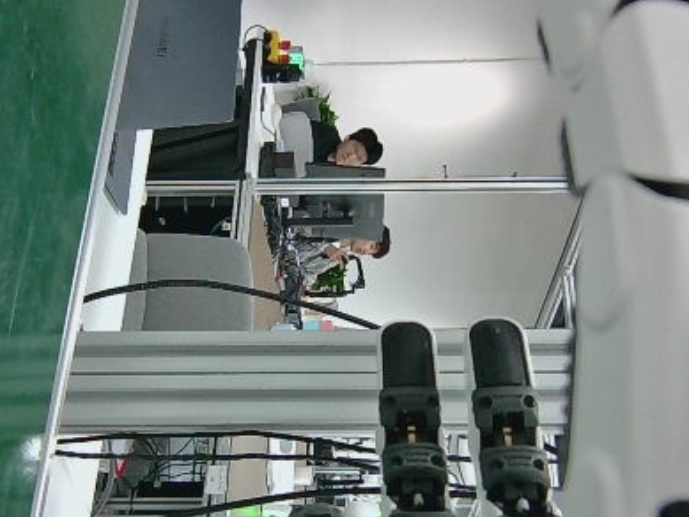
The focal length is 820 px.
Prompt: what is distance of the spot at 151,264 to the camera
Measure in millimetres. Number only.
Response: 1903

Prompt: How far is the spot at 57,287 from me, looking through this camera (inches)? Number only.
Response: 14.1

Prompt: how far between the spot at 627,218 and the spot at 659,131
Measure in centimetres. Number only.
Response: 1.1

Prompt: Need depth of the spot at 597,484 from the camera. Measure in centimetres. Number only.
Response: 8.8

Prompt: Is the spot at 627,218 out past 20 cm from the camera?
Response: No

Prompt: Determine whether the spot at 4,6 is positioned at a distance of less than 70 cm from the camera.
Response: Yes

